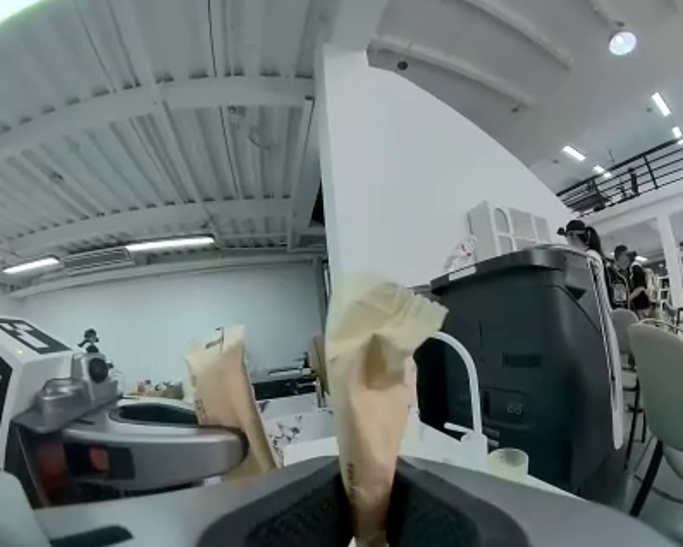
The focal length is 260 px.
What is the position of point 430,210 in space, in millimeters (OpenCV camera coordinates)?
(768, -567, 2215)

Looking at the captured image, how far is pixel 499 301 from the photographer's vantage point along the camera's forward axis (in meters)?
0.733

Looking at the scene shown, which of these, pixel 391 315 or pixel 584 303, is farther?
pixel 584 303

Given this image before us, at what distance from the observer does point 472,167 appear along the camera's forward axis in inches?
99.96

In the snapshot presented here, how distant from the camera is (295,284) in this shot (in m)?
4.272

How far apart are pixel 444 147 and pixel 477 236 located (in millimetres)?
1017

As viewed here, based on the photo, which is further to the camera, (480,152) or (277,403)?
(480,152)

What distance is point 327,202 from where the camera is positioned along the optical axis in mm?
1119

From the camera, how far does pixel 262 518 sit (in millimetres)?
45

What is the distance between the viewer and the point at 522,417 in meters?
0.598

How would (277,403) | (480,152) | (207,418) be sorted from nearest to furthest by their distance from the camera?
(207,418) → (277,403) → (480,152)

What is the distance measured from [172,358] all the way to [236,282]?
1516mm

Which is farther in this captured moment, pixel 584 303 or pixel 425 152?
pixel 425 152

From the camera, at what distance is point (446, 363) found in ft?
3.170

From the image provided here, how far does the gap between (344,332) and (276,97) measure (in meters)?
2.020

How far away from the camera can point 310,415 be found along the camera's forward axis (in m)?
1.056

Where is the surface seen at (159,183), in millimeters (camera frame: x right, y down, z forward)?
(-1919, -1013, 2519)

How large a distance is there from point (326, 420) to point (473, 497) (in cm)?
119.0

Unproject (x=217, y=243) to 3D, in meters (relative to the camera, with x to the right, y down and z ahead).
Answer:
(-1.926, -0.509, 3.982)

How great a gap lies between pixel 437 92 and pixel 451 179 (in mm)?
3171

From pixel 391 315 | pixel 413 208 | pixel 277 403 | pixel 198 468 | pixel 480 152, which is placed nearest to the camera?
pixel 391 315

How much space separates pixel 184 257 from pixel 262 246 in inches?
50.36

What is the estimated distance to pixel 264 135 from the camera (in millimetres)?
2222
